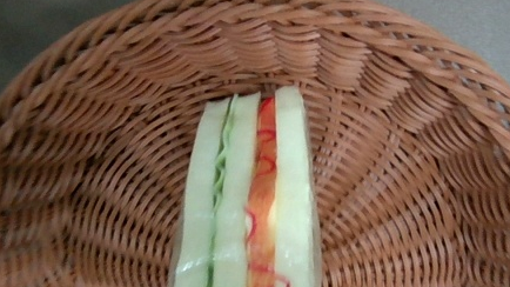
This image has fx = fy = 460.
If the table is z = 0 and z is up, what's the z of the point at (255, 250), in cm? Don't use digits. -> nine centimetres
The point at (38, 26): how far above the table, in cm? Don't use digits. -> zero centimetres
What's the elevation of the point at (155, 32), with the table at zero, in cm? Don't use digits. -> four centimetres
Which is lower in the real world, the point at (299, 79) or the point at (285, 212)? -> the point at (299, 79)
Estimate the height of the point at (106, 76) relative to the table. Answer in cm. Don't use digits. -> three centimetres
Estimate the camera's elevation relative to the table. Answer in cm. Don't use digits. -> twenty-two centimetres
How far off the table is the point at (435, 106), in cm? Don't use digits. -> three centimetres
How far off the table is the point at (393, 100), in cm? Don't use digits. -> two centimetres
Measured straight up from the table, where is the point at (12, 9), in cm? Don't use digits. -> zero centimetres
